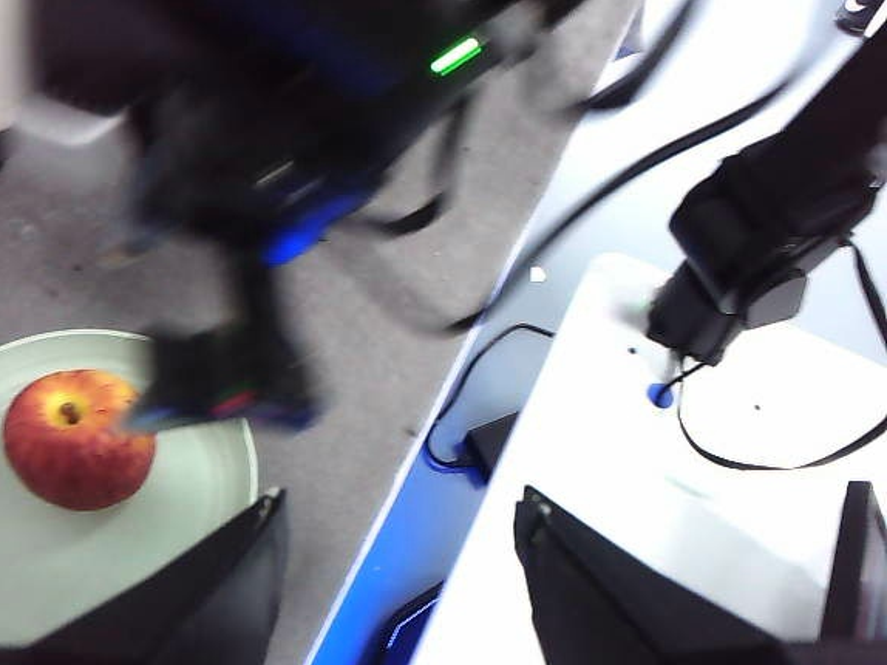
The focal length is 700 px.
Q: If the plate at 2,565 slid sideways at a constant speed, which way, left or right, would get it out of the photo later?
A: right
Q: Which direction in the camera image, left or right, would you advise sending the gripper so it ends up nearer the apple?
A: left
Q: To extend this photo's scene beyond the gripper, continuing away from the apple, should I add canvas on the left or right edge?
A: right
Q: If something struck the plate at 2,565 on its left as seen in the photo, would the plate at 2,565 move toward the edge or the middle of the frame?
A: the middle
